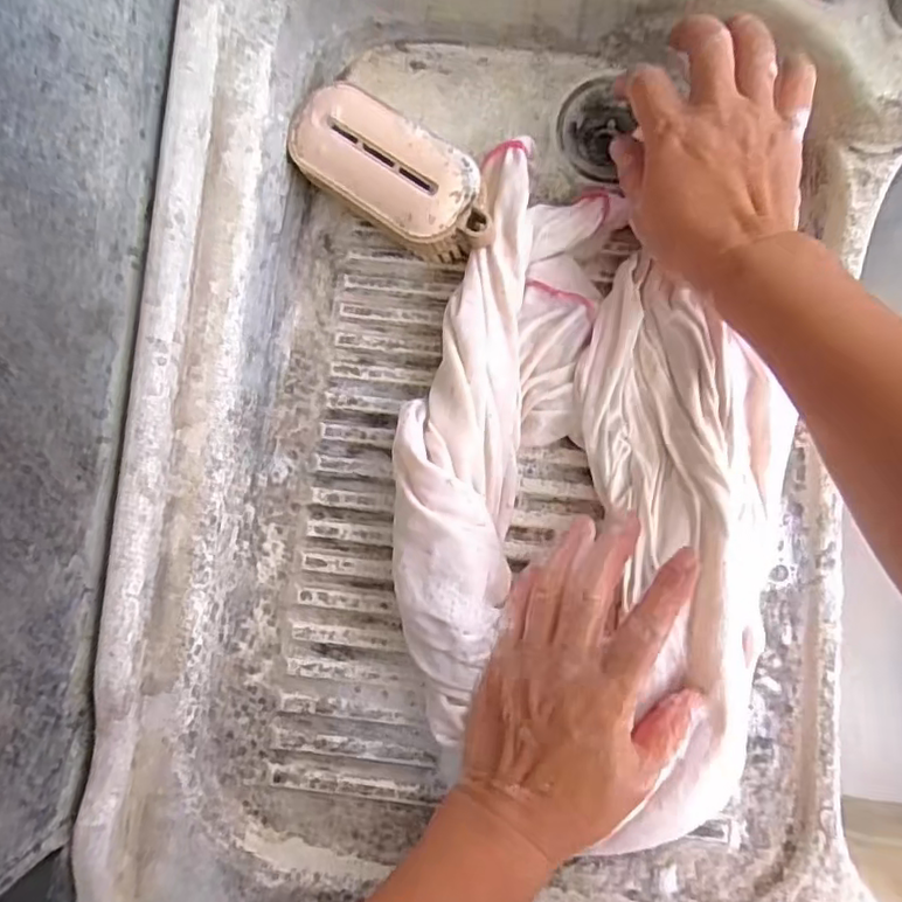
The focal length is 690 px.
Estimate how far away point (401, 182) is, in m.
0.38
